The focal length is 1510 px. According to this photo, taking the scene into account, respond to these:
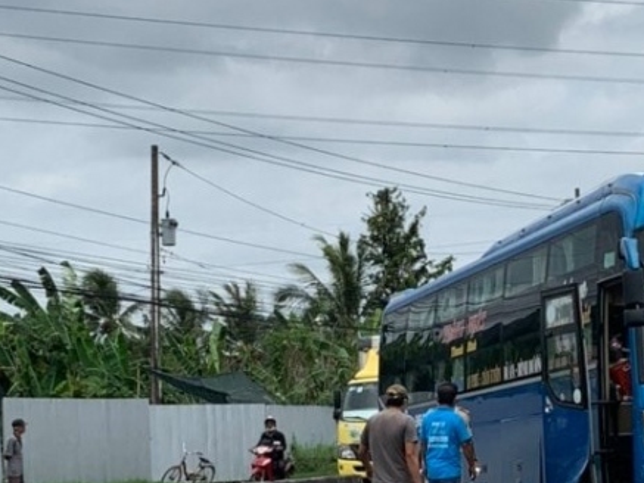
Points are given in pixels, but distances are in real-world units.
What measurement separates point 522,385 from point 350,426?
1199cm

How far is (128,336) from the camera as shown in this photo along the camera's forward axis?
50906mm

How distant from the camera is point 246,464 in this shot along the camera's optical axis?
4337 cm

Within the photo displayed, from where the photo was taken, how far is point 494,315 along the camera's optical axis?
65.1ft

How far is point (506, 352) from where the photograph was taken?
750 inches

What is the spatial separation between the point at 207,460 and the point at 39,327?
18.9ft

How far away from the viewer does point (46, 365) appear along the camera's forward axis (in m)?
41.2

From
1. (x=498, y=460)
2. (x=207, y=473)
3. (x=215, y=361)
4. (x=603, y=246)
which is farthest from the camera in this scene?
(x=215, y=361)

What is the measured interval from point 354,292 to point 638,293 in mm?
43364

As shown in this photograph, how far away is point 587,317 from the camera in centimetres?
1582

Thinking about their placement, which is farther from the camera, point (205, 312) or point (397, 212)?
point (397, 212)

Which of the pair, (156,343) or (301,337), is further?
(301,337)

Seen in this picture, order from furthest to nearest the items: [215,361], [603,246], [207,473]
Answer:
[215,361] → [207,473] → [603,246]

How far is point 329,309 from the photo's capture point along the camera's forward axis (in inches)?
2230

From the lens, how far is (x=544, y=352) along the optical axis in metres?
17.2

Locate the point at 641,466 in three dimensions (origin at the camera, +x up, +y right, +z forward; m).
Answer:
(-2.12, 3.01, 14.03)

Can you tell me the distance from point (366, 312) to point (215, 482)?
18.7 metres

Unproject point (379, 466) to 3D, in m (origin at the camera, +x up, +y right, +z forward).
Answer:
(-1.93, 0.49, 12.94)

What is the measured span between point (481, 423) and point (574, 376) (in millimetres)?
4165

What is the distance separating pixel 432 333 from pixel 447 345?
1017 mm

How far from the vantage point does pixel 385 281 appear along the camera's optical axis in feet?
194

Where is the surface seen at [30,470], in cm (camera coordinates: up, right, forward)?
(-533, -677, 3542)

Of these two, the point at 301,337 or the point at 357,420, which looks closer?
the point at 357,420
